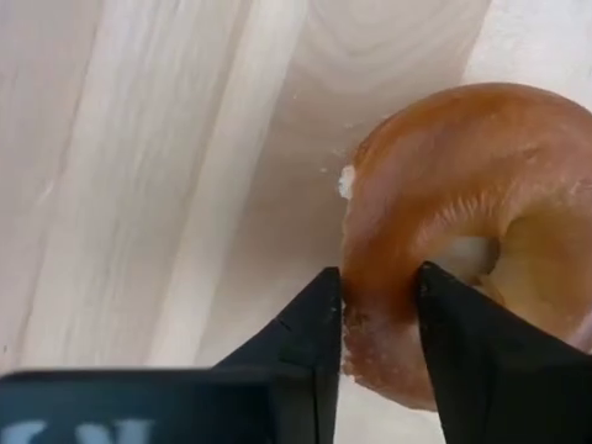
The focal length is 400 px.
(1) In this image, how far are the gripper's fingertips from the bagel at x=492, y=234?
[A] 0.011 meters
[B] 0.037 meters
[C] 0.020 meters
Solution: B
